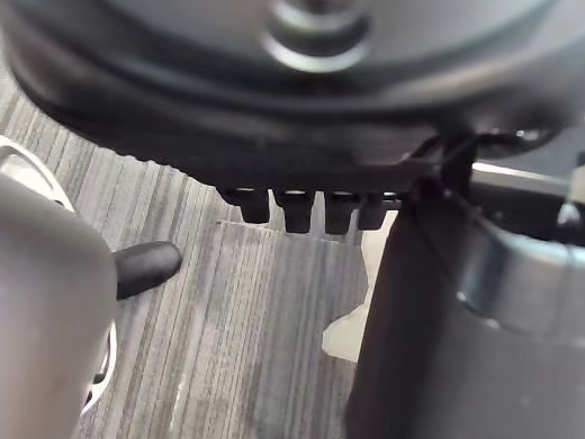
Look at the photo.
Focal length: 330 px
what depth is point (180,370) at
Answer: approx. 20.9 in
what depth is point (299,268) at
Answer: approx. 23.2 in
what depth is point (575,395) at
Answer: approx. 1.4 in
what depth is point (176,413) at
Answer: approx. 20.3 in
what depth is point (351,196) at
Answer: approx. 4.1 in
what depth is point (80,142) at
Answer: approx. 23.0 in
